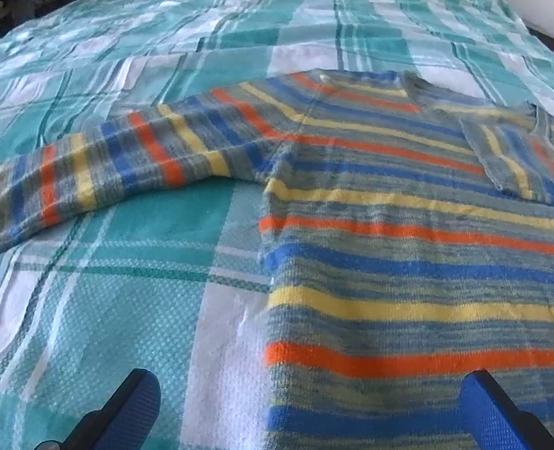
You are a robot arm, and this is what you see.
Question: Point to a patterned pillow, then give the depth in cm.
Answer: I'd need a view that shows the patterned pillow, and this one doesn't.

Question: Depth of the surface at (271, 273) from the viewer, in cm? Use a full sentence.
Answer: By my estimate, the surface at (271, 273) is 17.4 cm from the camera.

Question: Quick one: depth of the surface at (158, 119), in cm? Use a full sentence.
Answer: The depth of the surface at (158, 119) is 27.0 cm.

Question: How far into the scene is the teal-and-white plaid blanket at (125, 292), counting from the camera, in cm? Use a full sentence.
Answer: The teal-and-white plaid blanket at (125, 292) lies at roughly 16.5 cm from the camera.

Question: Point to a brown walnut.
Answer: There isn't a brown walnut in this view.

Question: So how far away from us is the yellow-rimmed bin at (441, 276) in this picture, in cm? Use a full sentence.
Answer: This photo doesn't show any yellow-rimmed bin.

